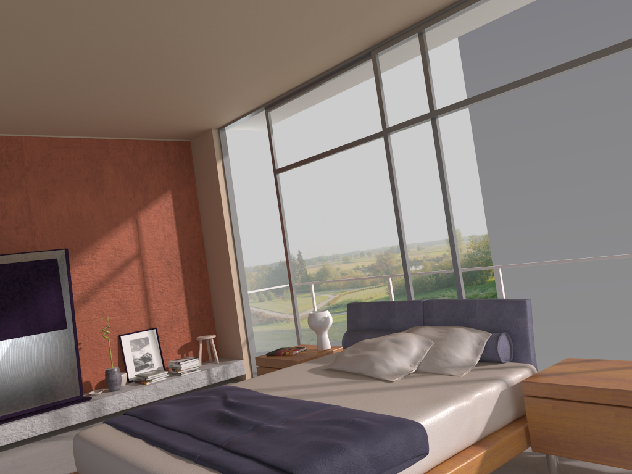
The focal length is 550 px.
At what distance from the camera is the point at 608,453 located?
2.68m

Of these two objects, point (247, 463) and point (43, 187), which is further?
point (43, 187)

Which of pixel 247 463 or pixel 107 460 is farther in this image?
pixel 107 460

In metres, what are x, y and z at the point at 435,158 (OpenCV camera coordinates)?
(5.22, -3.44, 23.90)

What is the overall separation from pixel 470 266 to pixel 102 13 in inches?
864

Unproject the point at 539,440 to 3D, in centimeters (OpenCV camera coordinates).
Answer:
(121, 110, 296)

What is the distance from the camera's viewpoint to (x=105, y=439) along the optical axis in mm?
3022

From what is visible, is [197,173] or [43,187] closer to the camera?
[43,187]

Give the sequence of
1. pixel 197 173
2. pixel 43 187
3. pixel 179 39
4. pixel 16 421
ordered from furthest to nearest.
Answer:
pixel 197 173 > pixel 43 187 > pixel 16 421 > pixel 179 39

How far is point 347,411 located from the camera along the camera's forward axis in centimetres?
282

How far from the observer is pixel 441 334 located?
3.65 meters

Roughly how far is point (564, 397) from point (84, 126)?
5349 millimetres

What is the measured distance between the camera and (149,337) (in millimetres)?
6549

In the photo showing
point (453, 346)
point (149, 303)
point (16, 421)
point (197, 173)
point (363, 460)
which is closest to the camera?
point (363, 460)

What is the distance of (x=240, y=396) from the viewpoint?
3422 mm

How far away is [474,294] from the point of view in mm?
23709

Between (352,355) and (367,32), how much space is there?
2595 millimetres

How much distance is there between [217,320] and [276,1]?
444 centimetres

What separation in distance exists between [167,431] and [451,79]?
2353cm

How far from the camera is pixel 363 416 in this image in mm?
2671

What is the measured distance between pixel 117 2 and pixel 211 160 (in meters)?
3.48

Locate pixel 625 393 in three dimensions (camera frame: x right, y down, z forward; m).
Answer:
(1.47, 0.74, 2.60)

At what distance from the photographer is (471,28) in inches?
186
